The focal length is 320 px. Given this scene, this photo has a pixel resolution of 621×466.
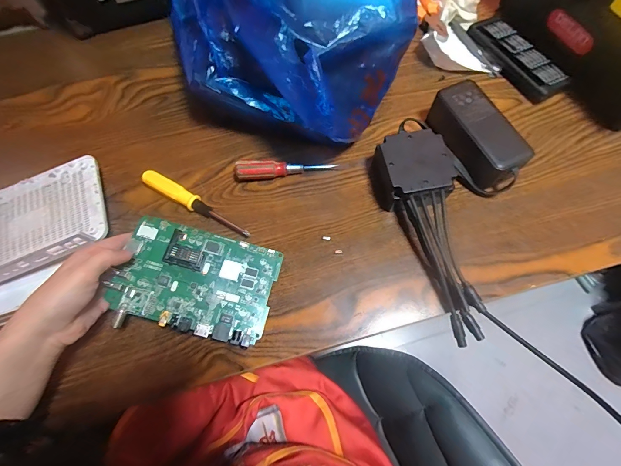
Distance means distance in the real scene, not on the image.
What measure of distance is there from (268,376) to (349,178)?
34.1 centimetres

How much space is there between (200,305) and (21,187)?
265mm

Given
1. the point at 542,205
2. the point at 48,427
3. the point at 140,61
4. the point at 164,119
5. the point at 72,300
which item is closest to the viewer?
the point at 72,300

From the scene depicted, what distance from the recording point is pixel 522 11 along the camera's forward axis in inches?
18.68

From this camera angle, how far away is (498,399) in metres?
0.957

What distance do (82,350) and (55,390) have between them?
0.041 metres

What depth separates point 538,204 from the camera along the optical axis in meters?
0.385

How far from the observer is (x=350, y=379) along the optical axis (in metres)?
0.606

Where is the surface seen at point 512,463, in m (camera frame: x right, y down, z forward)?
(0.257, 0.293, 0.408)

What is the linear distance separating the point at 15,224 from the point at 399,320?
459 millimetres

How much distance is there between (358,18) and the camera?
295 millimetres

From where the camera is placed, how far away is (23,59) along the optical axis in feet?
1.741

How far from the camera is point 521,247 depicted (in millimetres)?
363

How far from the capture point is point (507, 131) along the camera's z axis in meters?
0.365

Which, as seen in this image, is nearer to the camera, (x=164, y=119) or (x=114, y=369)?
(x=114, y=369)

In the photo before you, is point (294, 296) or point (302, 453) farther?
point (302, 453)

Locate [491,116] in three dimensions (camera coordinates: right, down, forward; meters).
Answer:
(0.210, -0.135, 0.372)

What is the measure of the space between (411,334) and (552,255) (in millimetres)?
751

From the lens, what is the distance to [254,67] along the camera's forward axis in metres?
0.348

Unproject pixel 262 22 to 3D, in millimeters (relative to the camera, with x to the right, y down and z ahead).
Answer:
(-46, -203, 308)

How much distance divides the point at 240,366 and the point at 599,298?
1.211 meters

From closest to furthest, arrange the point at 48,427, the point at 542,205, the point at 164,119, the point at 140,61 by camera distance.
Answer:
1. the point at 48,427
2. the point at 542,205
3. the point at 164,119
4. the point at 140,61
